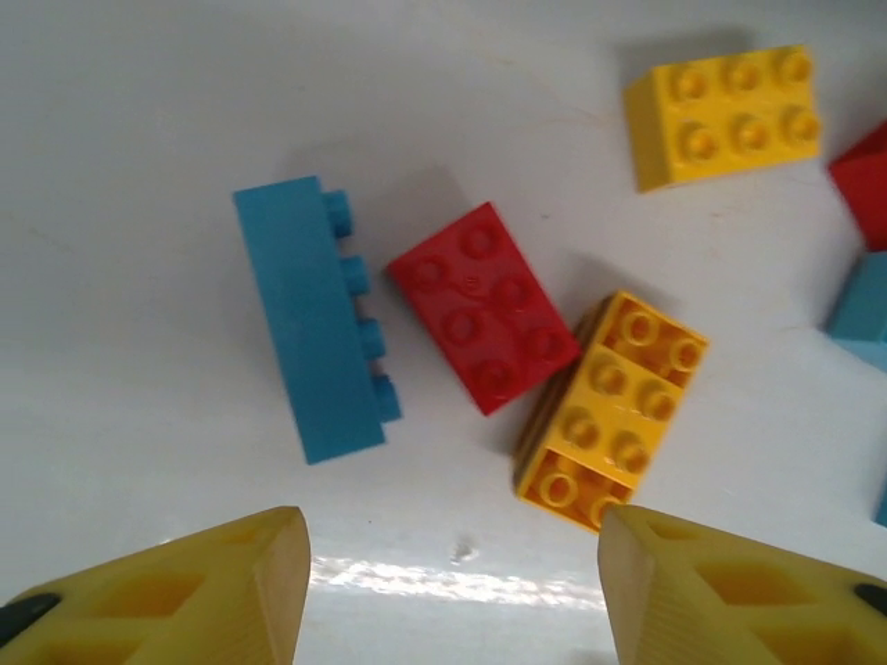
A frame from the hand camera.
Suppose the planner mirrors the frame horizontally. Which side, right or left, holds the yellow brick at (599, 421)?
Answer: left
Which is nearer the right edge of the frame, the blue lego at (294, 222) or the long yellow lego at (715, 117)?
Answer: the long yellow lego
Along the image's horizontal, which way should someone push the blue lego at (294, 222) to move it toward the long yellow lego at (715, 117), right or left?
Answer: right
Is the yellow brick at (599, 421) in the direction the gripper goes when it moves right in the camera image?
Answer: yes
